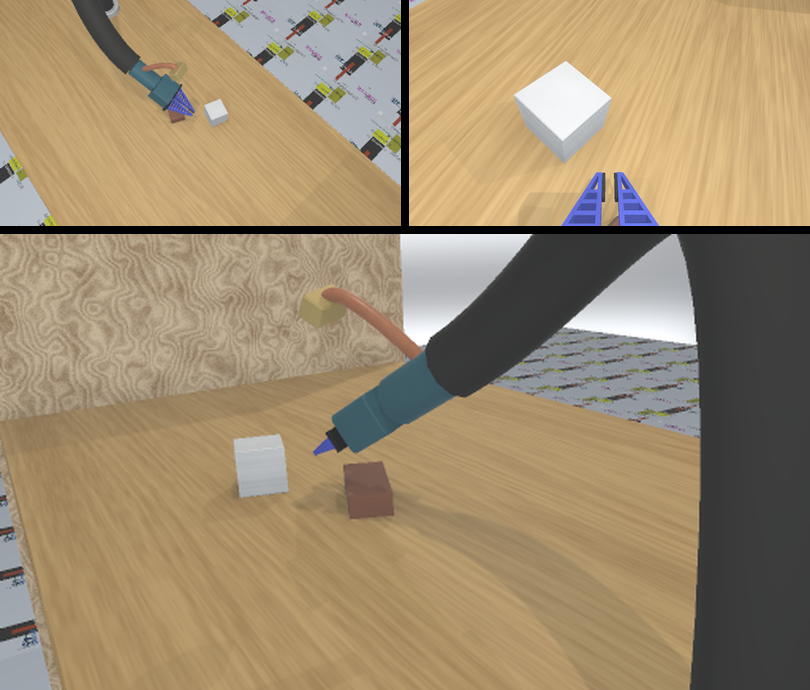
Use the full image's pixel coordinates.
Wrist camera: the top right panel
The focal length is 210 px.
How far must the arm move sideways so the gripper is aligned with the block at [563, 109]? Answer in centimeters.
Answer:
3.3 cm left
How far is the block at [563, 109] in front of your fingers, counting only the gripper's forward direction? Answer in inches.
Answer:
1.1 in
